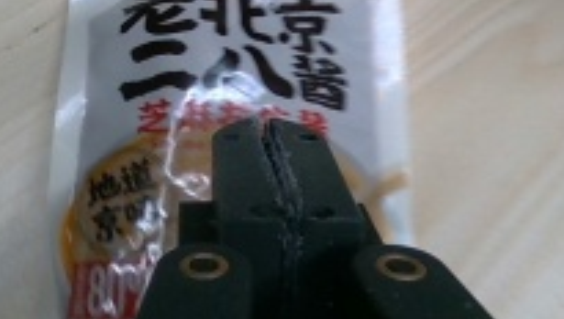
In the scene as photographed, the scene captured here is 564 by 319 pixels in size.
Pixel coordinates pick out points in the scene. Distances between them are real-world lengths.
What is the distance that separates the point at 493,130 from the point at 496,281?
0.136ft

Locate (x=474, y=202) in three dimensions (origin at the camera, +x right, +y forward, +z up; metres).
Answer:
(0.050, 0.165, -0.011)

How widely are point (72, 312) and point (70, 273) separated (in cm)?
1.3

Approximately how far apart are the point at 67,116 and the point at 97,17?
0.030m

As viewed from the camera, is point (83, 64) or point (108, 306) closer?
point (108, 306)

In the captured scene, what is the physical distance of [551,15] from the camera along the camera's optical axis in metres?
0.189

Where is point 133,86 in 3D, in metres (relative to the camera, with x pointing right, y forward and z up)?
(-0.037, 0.144, 0.018)

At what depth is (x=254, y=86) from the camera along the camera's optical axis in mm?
147

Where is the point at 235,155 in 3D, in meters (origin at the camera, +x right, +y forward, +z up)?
(-0.008, 0.099, 0.001)

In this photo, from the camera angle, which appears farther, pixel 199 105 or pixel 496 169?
pixel 496 169

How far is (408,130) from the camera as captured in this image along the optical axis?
0.550 feet

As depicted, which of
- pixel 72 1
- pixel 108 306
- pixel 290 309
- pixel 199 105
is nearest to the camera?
pixel 290 309

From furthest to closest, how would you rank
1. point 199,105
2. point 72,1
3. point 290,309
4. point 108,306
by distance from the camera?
point 72,1, point 199,105, point 108,306, point 290,309

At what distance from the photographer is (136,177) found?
0.427 feet

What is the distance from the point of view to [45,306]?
0.454ft

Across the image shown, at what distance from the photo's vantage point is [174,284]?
68 millimetres

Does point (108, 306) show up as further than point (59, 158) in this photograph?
No

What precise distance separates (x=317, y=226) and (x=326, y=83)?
0.265 ft

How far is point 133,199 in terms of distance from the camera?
4.95 inches

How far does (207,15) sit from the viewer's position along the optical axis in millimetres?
152

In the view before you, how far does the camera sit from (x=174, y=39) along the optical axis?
148 mm

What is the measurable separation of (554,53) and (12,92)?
15.7 centimetres
